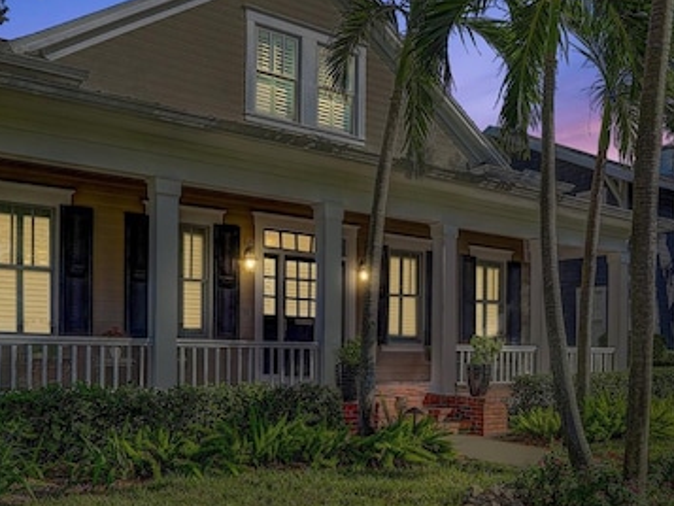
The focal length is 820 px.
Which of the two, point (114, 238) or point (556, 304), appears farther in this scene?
point (114, 238)

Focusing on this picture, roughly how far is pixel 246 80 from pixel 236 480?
727 cm

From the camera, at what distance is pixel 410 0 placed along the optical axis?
9169 millimetres

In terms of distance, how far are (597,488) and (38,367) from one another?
729cm

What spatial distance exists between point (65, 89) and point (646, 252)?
580 cm

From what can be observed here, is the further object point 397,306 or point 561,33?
point 397,306

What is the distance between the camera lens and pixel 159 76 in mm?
12054

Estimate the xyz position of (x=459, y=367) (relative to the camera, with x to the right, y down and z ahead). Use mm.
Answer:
(2003, 1864, 13369)

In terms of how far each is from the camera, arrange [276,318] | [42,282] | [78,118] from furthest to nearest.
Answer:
[276,318] → [42,282] → [78,118]

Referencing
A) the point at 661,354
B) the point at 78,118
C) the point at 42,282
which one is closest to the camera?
the point at 78,118

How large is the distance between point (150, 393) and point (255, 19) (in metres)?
6.89

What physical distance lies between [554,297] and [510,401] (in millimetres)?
5816

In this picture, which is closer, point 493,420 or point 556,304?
point 556,304

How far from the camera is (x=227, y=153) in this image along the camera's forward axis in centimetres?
1005

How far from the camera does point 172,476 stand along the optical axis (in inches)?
288

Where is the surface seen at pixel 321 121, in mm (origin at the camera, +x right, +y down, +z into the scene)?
(-247, -2164, 13623)

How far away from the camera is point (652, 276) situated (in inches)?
235

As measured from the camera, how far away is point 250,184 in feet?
34.1

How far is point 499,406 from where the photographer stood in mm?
11679

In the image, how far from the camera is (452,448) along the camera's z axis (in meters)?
8.99

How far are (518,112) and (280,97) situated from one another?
644 centimetres

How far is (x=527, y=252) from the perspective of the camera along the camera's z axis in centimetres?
1532

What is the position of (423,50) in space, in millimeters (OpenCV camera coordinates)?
(768, -1790, 7276)
